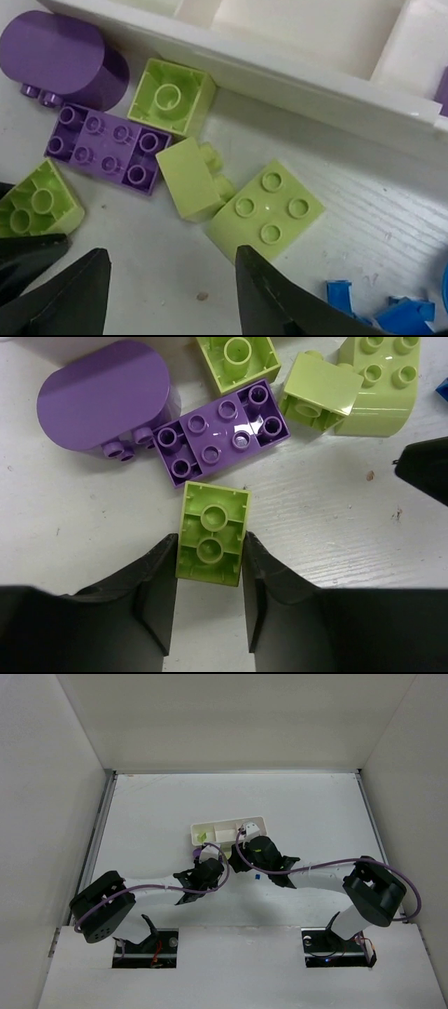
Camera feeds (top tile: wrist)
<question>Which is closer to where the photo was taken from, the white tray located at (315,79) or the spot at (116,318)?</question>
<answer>The white tray located at (315,79).</answer>
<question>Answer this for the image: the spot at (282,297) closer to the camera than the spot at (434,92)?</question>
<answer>Yes.</answer>
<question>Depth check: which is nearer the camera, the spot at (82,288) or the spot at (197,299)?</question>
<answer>The spot at (82,288).</answer>
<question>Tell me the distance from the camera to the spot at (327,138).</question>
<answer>20.9cm.</answer>
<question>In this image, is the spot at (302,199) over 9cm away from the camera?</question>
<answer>Yes.</answer>
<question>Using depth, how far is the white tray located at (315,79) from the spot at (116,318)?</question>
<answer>15.0cm.</answer>
